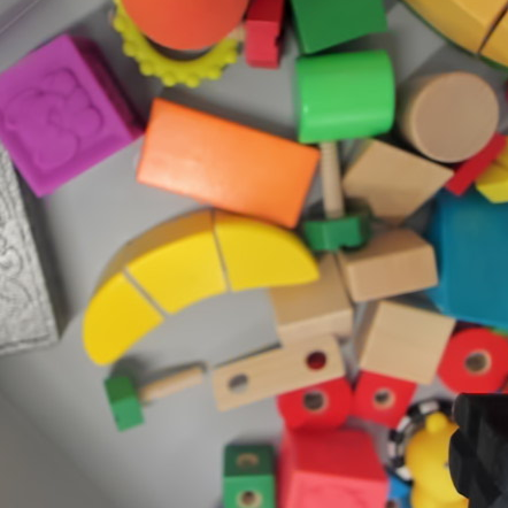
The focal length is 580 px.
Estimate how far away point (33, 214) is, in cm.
31.9
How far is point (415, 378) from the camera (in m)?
0.347
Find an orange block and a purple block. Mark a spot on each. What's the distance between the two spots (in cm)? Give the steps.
Orange block: pixel (245, 170), depth ~ 31.1 cm
Purple block: pixel (56, 109), depth ~ 27.0 cm
Difference in the image plane ~ 9.0 cm
Depth difference = 31.1 - 27.0 = 4.1 cm
Straight-line distance = sqrt(difference in the image plane**2 + depth difference**2) = sqrt(9.0**2 + 4.1**2) = 9.9 cm
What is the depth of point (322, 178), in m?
0.330
